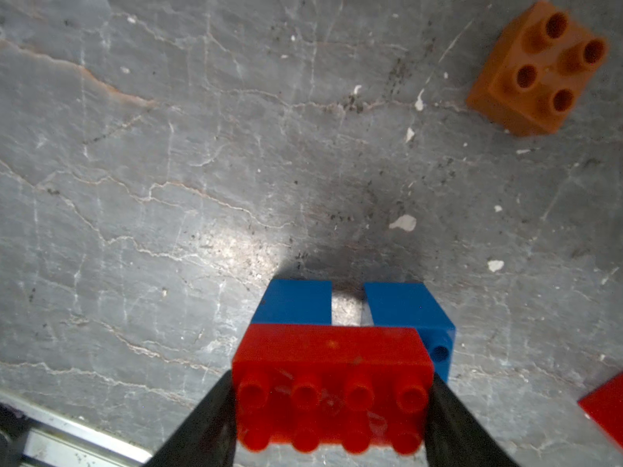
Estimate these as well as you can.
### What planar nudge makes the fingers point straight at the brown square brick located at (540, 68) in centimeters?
7.3 cm right; 9.5 cm up

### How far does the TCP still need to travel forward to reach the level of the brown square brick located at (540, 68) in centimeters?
roughly 4.6 cm

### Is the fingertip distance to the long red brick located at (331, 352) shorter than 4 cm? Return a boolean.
true

